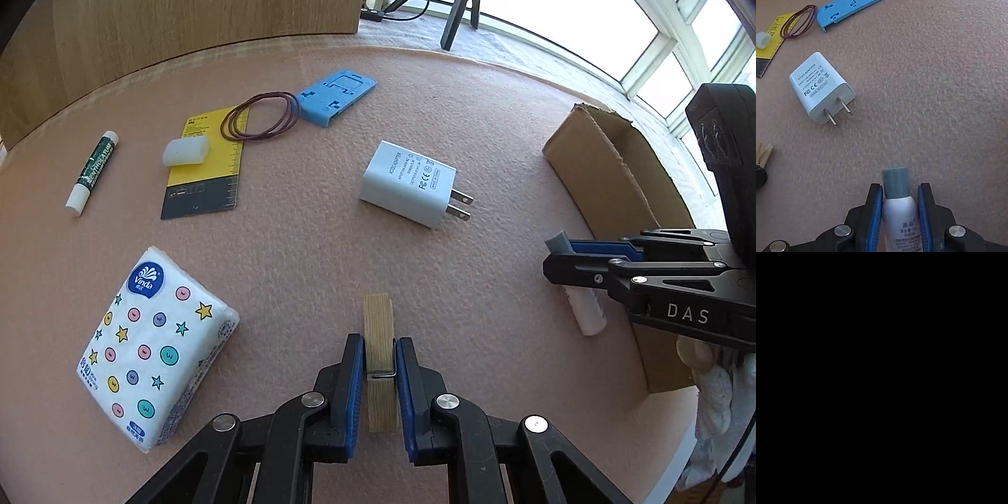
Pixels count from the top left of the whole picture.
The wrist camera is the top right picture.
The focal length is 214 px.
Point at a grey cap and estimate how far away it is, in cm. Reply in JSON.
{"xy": [896, 183], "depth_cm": 11.7}
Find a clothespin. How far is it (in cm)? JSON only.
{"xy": [761, 156], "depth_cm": 16.4}
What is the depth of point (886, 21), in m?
0.182
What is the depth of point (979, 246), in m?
0.065
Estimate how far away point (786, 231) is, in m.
0.146
